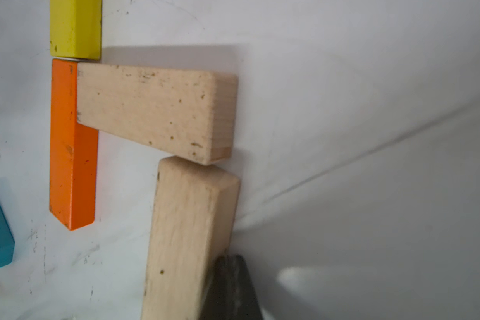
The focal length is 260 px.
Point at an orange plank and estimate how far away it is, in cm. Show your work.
Position in the image: (73, 174)
Endpoints: (72, 229), (75, 62)
Span in pixels = √((75 − 72)² + (229 − 62)²) = 167 px
True span ≈ 8.6 cm
Distance = focal length × true span / span in pixels = 260 × 8.6 / 167 = 13.4 cm
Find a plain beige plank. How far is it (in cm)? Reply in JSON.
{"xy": [166, 108], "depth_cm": 9.3}
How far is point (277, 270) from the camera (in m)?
0.09
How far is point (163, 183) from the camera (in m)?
0.09
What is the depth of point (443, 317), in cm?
6.3
